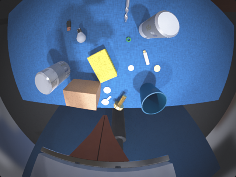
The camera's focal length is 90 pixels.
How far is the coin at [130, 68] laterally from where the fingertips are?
right 61 mm

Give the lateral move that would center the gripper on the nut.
right 52 mm

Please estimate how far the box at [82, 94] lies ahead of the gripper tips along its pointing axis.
114 mm

